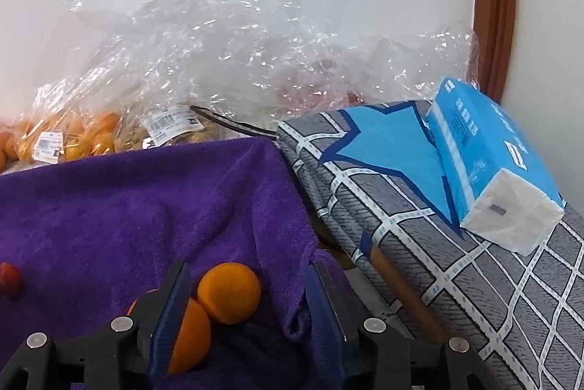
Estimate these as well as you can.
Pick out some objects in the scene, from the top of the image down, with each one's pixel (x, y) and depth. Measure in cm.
1. orange fruit: [104, 122], 30.1 cm
2. orange fruit: [76, 126], 29.2 cm
3. orange fruit: [103, 142], 28.9 cm
4. orange fruit: [9, 147], 31.2 cm
5. orange fruit: [24, 147], 30.3 cm
6. orange fruit: [75, 148], 27.8 cm
7. orange fruit: [229, 293], 13.8 cm
8. orange fruit: [192, 344], 11.8 cm

